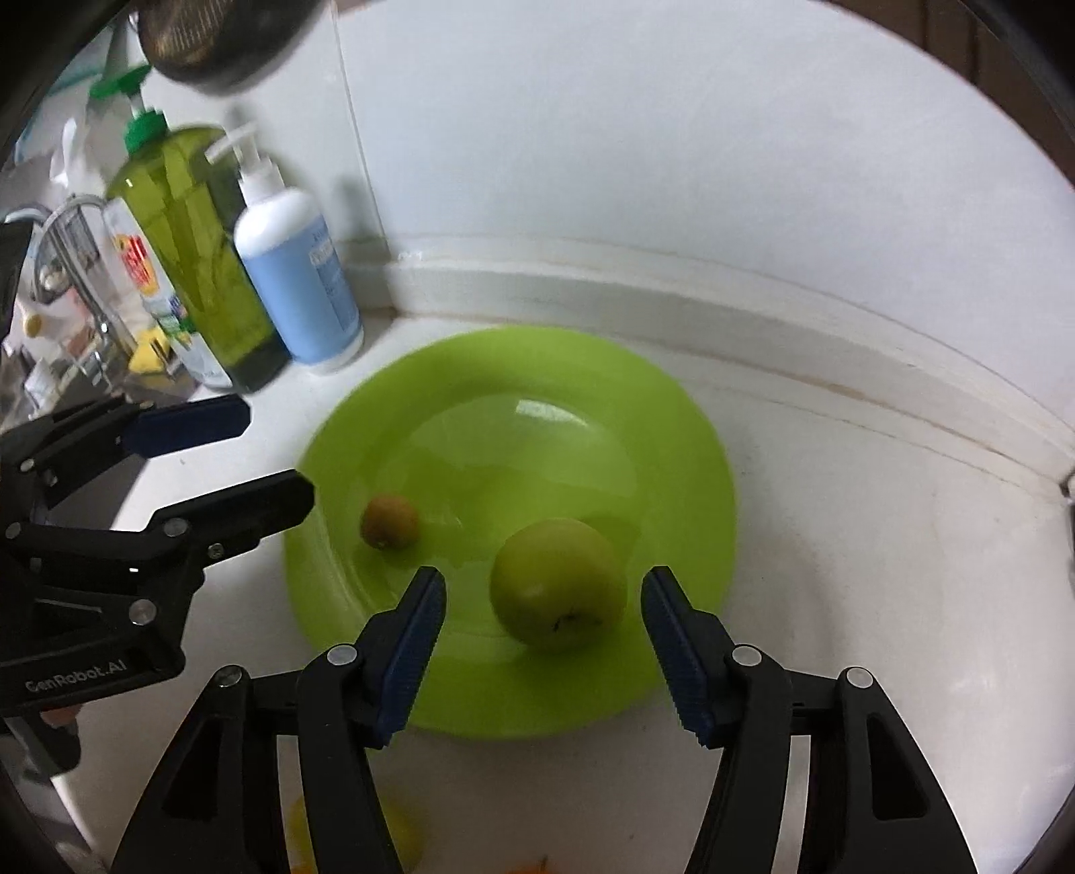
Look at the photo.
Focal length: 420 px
> Out of the small brown fruit near (x=390, y=517) and the green apple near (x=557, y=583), which is larger in reality?
the green apple
> The green apple stays where it is. Does the small brown fruit near (x=390, y=517) need to be moved left or right to reach it?
right
> Vertically in the frame, which direction is the green plate near (x=502, y=429) from the green apple: down or up?
up
> Which 3D move takes the small brown fruit near (x=390, y=517) to the green plate near (x=502, y=429), stated as camera left/right, up/down and forward/back distances? In millimeters, please. Roughly is fine.
right by 45 mm; up by 42 mm; forward by 52 mm
